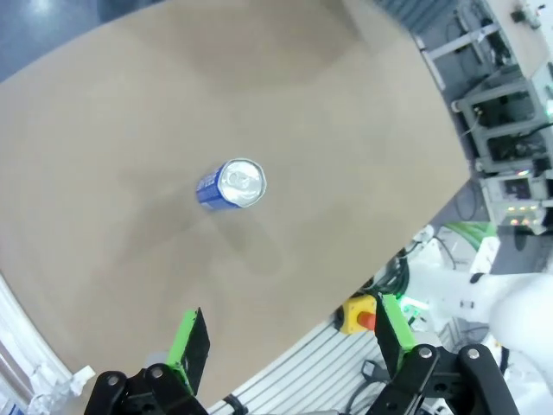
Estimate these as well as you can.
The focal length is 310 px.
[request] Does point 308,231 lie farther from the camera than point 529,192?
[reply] no
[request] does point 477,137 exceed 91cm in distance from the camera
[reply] yes
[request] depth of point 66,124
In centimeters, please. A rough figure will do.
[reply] 35cm
